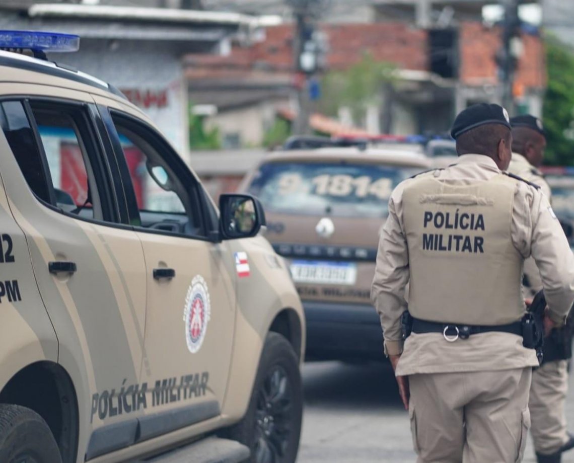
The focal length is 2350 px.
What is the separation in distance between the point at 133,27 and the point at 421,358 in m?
17.0

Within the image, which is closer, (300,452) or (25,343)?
(25,343)

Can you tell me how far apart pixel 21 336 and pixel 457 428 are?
1947 mm

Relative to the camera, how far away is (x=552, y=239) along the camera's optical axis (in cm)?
830

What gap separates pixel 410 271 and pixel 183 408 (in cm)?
152

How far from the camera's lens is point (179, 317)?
9.56 meters

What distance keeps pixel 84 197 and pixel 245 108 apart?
2499 inches

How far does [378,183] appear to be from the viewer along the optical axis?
16281 mm

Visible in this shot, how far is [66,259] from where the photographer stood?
7992 mm

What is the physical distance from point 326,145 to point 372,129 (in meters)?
55.5

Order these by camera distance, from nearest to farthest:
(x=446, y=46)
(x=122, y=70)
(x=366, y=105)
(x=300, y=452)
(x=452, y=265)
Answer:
(x=452, y=265) < (x=300, y=452) < (x=122, y=70) < (x=366, y=105) < (x=446, y=46)

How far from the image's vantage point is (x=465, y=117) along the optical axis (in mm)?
8719

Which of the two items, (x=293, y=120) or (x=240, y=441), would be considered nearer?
(x=240, y=441)

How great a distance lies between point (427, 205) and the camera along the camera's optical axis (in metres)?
8.59

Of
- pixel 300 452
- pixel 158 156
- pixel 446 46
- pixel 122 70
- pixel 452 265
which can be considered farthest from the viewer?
pixel 446 46

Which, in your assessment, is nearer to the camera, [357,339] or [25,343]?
[25,343]

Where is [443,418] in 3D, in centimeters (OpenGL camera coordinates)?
(57, -68, -854)

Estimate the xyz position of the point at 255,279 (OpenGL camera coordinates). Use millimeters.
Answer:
(-151, -231, -11273)

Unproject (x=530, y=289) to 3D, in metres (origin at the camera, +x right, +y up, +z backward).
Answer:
(1.23, -0.29, -11.91)

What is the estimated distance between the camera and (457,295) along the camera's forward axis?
27.8ft

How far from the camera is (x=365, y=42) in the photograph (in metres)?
76.5

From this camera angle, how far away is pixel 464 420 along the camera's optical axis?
864 centimetres

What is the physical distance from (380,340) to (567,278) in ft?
24.0
